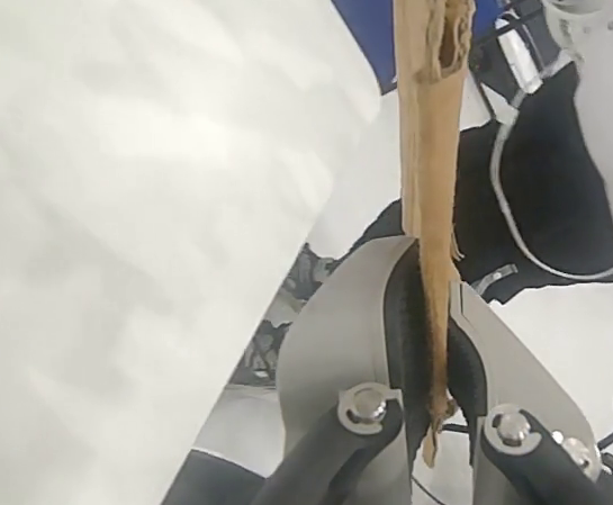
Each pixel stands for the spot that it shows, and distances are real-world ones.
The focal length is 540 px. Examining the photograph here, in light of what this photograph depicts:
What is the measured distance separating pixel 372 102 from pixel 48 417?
48.2 cm

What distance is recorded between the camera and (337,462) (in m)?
0.08

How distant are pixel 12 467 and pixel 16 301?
76mm

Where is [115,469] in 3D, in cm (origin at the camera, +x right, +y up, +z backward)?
(-9.6, -11.0, -29.1)

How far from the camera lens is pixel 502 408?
0.09 m

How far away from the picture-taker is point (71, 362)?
0.968 ft

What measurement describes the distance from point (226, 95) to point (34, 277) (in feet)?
0.71

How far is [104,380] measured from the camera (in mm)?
303

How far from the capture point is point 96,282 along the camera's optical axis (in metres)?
0.32

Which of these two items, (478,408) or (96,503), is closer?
(478,408)

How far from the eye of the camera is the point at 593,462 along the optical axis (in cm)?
7.5

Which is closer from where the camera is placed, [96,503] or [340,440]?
[340,440]

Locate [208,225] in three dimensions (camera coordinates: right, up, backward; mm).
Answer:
(-65, 18, -394)

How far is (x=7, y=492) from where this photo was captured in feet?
0.83

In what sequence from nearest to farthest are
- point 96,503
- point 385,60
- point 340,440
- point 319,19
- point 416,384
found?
1. point 340,440
2. point 416,384
3. point 96,503
4. point 319,19
5. point 385,60

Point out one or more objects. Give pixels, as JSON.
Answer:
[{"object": "thin carton", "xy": [426, 36]}]

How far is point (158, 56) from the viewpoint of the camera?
41.1 centimetres

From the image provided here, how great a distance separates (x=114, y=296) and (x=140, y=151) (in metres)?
0.10
